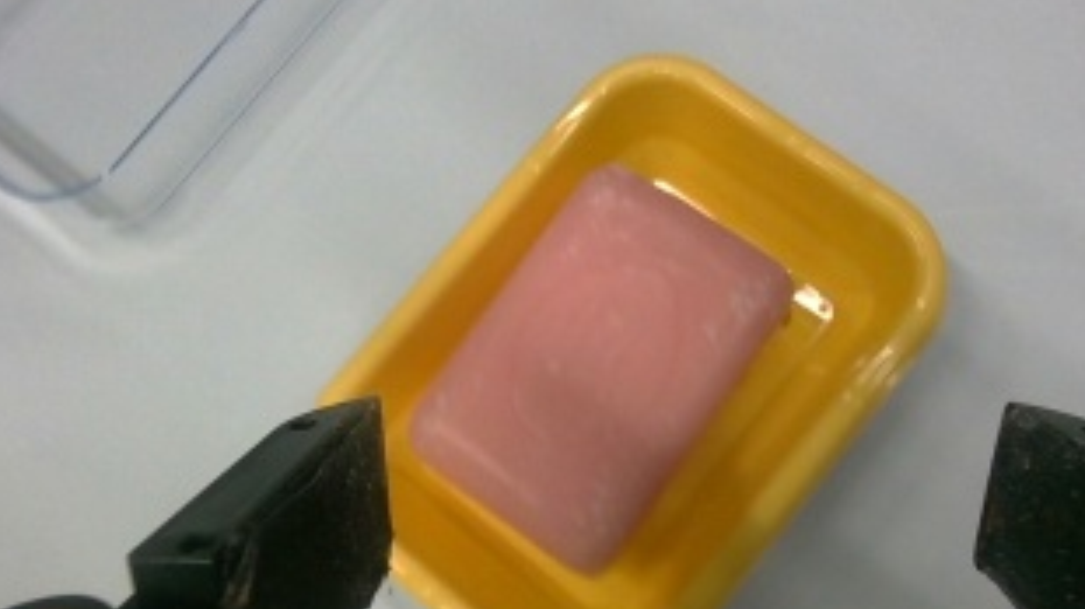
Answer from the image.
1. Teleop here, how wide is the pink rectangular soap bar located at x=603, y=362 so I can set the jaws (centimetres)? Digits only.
4.9
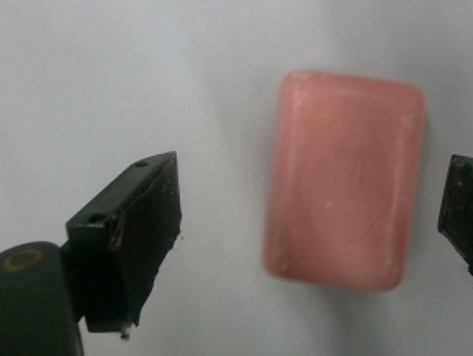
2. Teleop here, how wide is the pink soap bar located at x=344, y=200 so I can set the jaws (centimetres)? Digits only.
5.1
